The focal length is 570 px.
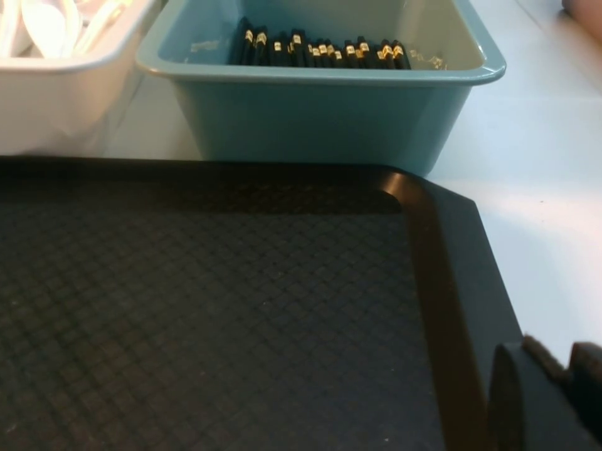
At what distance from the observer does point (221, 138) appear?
0.385 m

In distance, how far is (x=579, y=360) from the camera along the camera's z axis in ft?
0.334

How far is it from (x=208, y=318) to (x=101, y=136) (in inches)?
7.31

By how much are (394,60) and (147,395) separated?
41.4 centimetres

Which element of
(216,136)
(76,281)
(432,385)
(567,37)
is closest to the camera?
(432,385)

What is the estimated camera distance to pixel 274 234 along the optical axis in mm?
353

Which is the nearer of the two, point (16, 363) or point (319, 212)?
point (16, 363)

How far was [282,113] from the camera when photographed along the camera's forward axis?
1.184ft

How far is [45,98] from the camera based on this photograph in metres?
0.372

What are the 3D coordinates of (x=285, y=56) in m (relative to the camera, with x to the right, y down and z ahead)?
(-0.015, -0.165, 0.561)

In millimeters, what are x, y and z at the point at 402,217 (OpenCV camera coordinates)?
(65, -6, 364)

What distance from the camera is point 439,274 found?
11.87 inches

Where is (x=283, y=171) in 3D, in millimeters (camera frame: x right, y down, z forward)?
(-12, -38, 396)

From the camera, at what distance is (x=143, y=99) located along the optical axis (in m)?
0.501

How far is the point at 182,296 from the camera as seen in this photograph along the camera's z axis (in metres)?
0.313

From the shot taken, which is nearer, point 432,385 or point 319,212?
point 432,385

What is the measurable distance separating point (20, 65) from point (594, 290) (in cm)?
36.0

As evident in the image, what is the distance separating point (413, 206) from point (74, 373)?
0.700ft

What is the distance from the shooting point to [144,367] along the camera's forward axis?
27.6 centimetres

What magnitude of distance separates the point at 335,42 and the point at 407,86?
11.58 inches

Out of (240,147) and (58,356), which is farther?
(240,147)

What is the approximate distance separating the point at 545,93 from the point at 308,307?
346 mm

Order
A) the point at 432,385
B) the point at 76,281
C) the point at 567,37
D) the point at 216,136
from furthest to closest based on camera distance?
1. the point at 567,37
2. the point at 216,136
3. the point at 76,281
4. the point at 432,385
